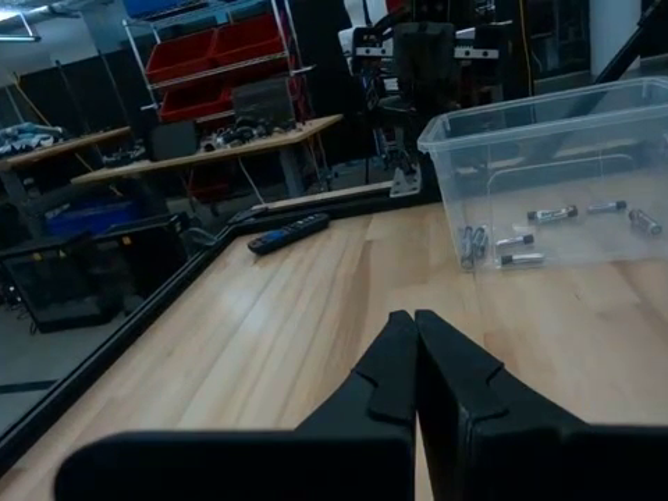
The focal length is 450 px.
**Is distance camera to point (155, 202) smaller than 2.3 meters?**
No.

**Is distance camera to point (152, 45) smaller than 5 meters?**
Yes.

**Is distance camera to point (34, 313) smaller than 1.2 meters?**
No.

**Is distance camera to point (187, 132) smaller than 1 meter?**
No.

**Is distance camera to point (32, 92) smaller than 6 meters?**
Yes.

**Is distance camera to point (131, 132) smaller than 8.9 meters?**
Yes.

